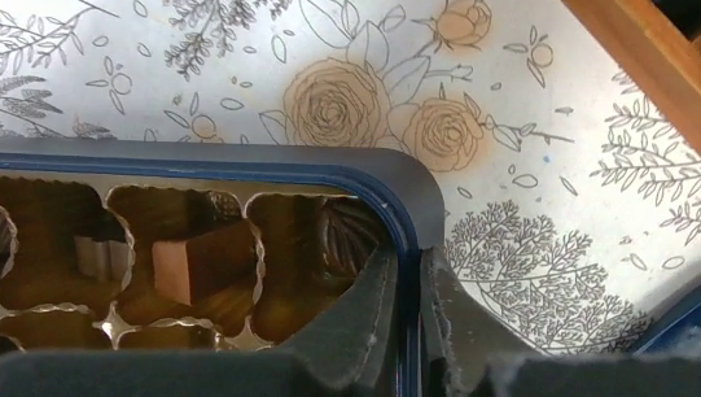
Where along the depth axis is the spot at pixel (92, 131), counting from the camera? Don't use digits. Twenty-three centimetres.
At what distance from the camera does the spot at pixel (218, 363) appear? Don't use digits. Four centimetres.
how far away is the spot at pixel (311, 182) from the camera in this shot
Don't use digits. Fourteen centimetres.
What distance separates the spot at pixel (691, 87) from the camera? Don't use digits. Fourteen centimetres.
